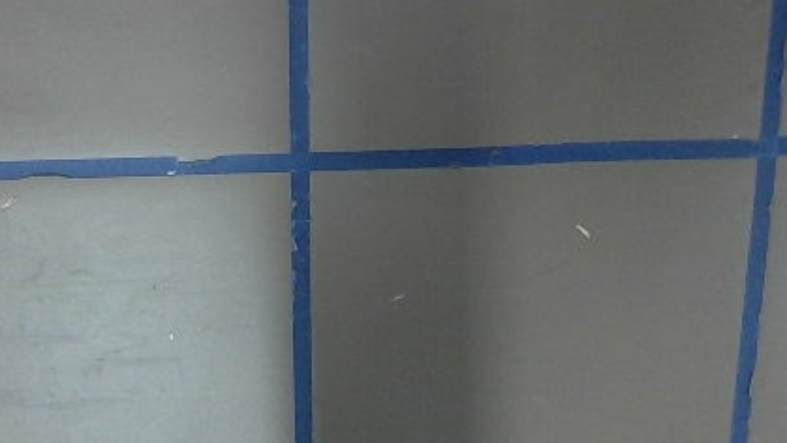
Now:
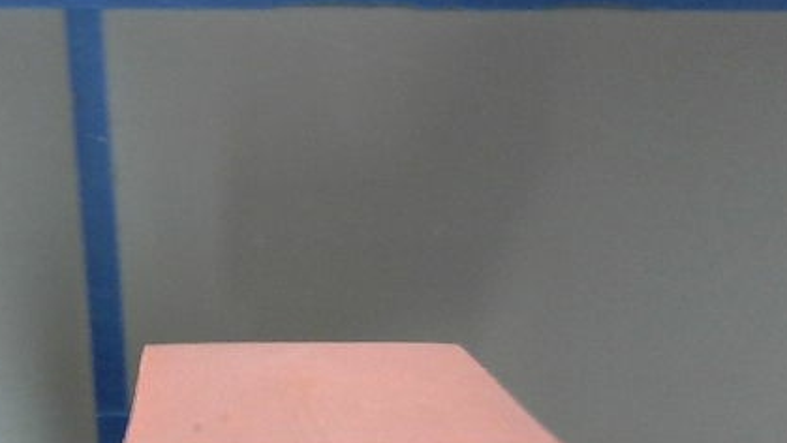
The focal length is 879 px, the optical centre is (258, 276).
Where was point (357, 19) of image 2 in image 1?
out of view
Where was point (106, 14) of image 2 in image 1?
out of view
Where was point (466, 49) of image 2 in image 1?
out of view
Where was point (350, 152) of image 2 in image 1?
out of view
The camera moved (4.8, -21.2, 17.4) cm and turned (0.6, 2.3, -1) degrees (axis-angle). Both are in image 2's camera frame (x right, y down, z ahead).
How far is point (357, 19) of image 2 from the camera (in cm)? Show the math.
Match in image 1: out of view, so can't triangulate
Depth: about 23.5 cm
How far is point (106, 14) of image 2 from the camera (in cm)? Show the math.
Match in image 1: out of view, so can't triangulate
Depth: about 23.3 cm
